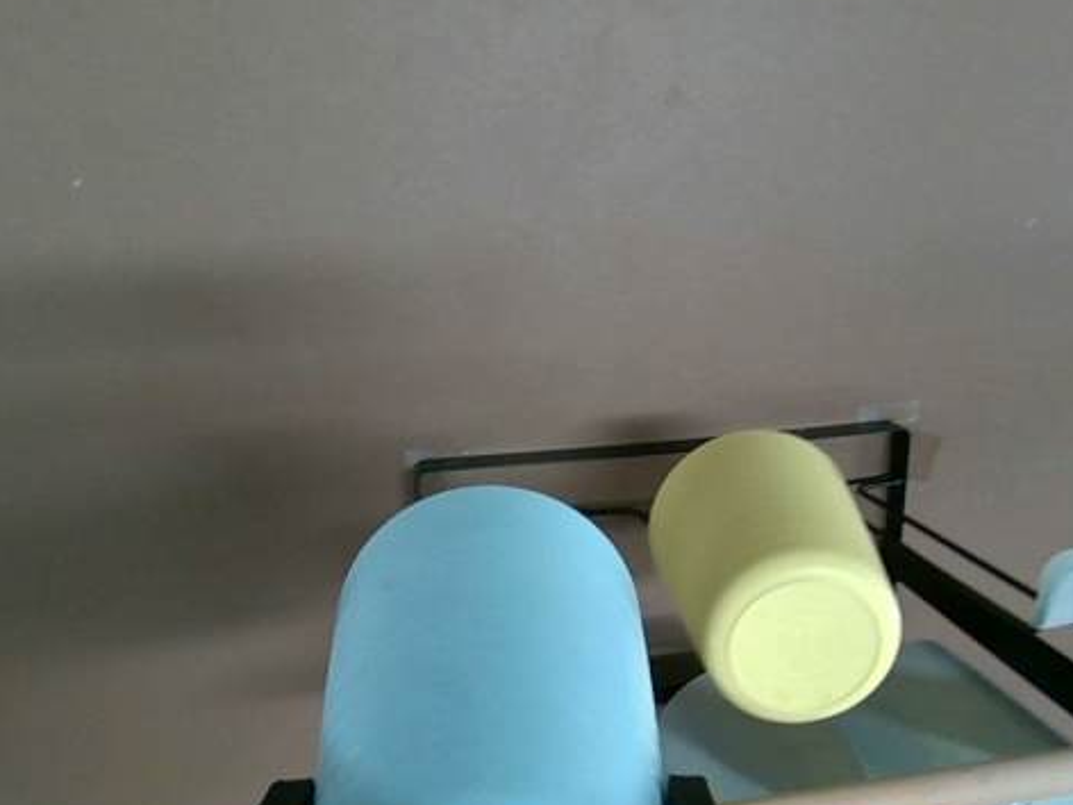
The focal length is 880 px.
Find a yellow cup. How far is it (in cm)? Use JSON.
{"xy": [780, 587], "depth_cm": 25.0}
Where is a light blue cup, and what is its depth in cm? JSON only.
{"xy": [487, 699], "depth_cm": 13.8}
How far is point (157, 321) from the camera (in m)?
0.337
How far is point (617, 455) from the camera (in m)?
0.395
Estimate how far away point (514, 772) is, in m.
0.126
